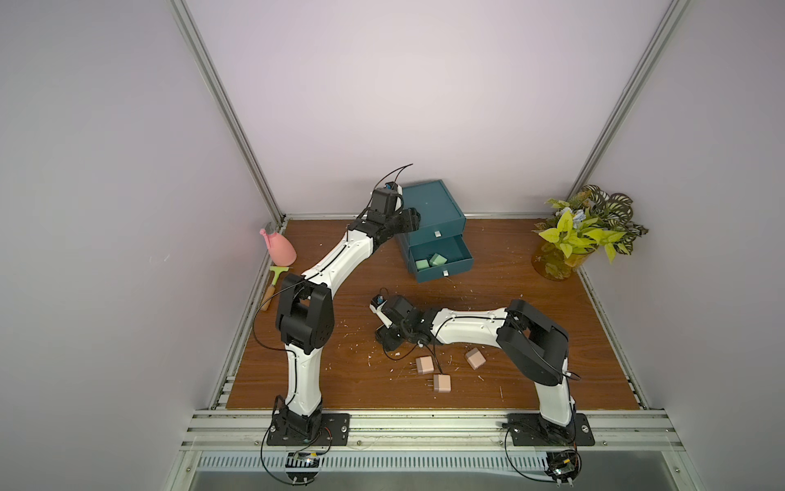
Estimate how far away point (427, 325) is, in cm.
66.3
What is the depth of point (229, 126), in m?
0.931
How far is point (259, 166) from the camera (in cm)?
109.1
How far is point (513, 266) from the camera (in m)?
1.071
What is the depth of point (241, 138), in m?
0.970
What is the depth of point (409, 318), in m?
0.709
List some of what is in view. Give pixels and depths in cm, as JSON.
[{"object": "teal middle drawer", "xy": [460, 262], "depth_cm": 90.1}, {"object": "green artificial plant", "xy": [595, 217], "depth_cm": 86.9}, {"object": "dark teal drawer cabinet", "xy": [438, 246], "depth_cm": 91.8}, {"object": "green wooden handled brush", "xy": [275, 269], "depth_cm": 108.1}, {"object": "amber glass vase", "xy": [561, 253], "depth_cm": 79.9}]
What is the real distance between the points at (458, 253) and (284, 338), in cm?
62.4
